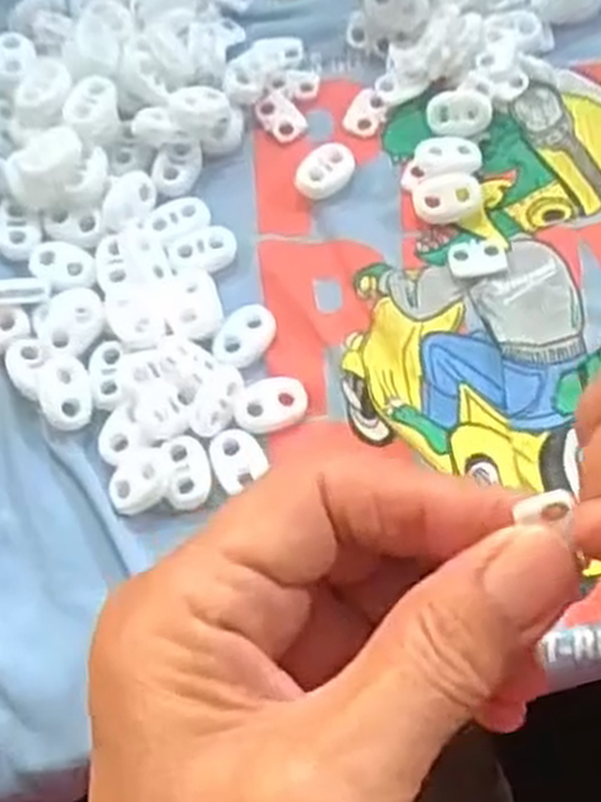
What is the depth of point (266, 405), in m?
0.293
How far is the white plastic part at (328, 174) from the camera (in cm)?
32.7
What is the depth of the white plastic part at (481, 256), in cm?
31.6
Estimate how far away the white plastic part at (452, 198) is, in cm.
32.2
